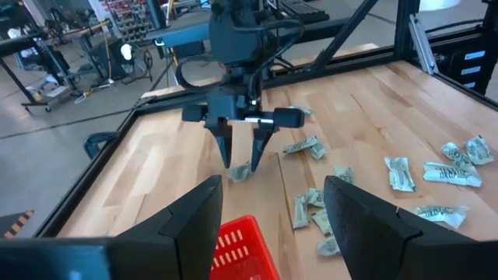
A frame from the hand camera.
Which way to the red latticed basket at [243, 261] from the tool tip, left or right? left
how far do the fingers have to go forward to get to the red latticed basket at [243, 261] about 12.4 cm
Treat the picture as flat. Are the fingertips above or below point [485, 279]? above
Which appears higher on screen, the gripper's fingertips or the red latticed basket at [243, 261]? the gripper's fingertips
